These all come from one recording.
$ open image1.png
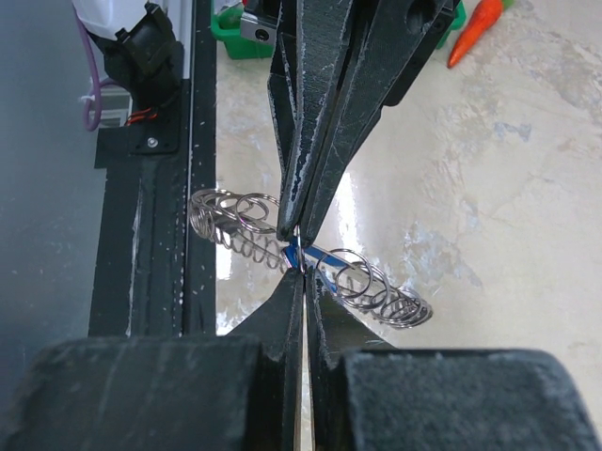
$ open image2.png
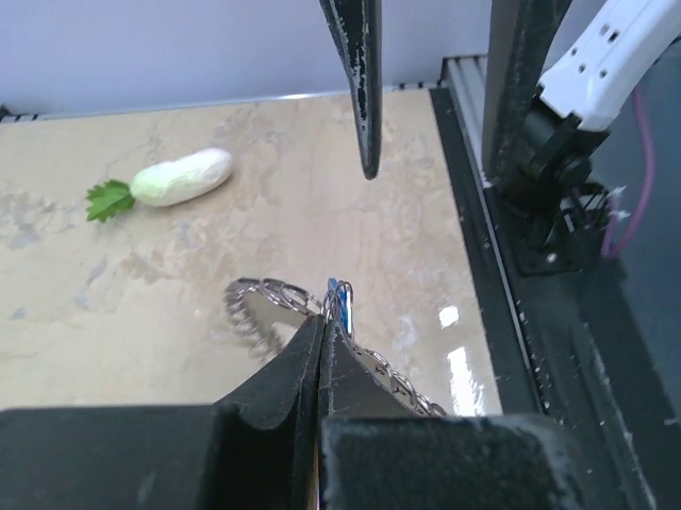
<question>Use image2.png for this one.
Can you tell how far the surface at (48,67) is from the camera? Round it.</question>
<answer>about 64 cm</answer>
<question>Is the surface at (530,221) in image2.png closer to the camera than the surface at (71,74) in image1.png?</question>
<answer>yes</answer>
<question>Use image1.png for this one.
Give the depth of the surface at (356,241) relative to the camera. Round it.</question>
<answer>about 49 cm</answer>
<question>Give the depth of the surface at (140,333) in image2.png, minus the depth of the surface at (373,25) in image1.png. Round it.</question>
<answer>35 cm</answer>
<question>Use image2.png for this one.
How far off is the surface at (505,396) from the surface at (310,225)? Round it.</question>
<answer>about 29 cm</answer>
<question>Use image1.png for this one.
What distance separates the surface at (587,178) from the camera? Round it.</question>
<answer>about 52 cm</answer>
